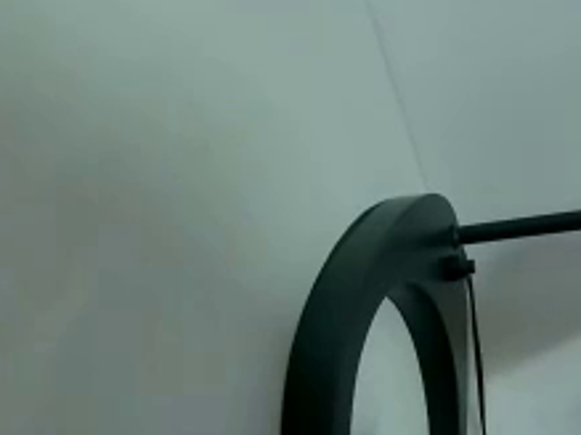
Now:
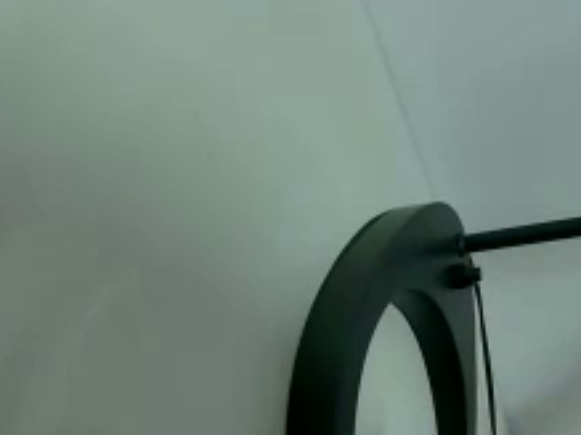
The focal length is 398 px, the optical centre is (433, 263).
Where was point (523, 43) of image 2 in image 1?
[523, 34]
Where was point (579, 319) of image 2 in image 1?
[570, 313]
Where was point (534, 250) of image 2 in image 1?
[527, 243]
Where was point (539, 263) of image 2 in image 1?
[529, 256]
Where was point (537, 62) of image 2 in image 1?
[536, 54]
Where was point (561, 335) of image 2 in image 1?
[551, 329]
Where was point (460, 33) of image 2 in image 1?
[458, 21]
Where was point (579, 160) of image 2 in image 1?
[575, 154]
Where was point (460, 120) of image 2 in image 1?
[456, 111]
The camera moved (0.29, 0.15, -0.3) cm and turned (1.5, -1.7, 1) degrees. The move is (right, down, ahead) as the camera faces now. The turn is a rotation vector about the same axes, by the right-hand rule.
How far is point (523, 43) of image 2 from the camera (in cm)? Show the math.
Same point in image 1: (523, 34)
Lens distortion: too large to triangulate
Depth by eye ≈ 21.3 cm
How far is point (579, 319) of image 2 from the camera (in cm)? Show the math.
Same point in image 1: (570, 313)
Lens distortion: small
Corrected for the turn = (570, 313) rotated by (-1.5, 1.7, -1) degrees = (585, 322)
Shift in x = 585 - 579 = 6 px, too small to triangulate
Depth by eye ≈ 33.7 cm
